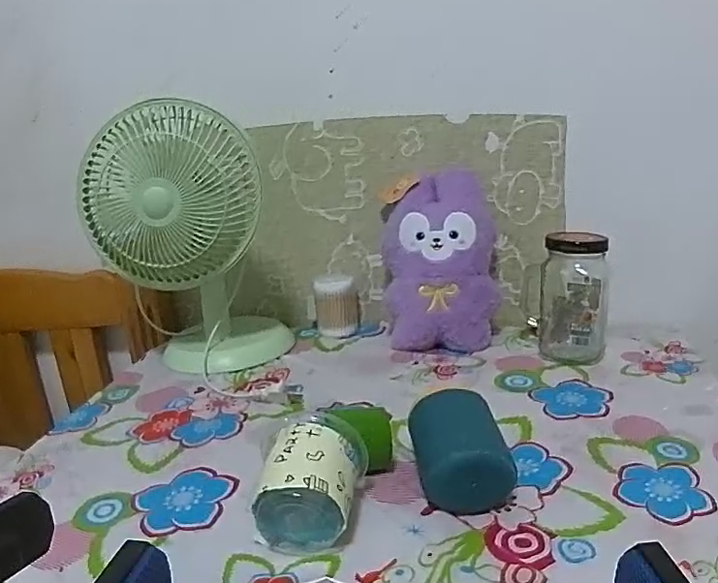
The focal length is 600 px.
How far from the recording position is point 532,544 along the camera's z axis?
350 millimetres

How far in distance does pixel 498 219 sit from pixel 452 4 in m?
0.297

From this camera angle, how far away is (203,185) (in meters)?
0.620

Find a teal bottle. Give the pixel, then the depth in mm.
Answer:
(459, 449), 384 mm

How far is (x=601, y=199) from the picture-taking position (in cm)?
73.9

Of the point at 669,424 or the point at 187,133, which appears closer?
the point at 669,424

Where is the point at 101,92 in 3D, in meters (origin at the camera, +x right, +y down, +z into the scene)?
(-0.393, -0.317, 0.824)

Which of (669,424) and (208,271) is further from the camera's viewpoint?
(208,271)

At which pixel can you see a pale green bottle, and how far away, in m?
[309,478], 0.350 m

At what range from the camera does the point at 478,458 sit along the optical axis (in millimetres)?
378

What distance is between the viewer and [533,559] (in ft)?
1.103

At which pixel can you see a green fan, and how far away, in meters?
[171,229], 0.627 meters

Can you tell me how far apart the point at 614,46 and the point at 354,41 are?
34.1 cm

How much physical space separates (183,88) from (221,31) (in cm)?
9.8

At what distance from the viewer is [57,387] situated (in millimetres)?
964

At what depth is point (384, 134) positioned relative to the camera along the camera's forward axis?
77.5 centimetres

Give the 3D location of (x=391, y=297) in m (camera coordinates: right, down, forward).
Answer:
(0.040, 0.008, 0.730)

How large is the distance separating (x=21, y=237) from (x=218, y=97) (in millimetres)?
428

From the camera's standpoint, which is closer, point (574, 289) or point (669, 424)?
point (669, 424)

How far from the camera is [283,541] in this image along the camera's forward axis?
0.370 m
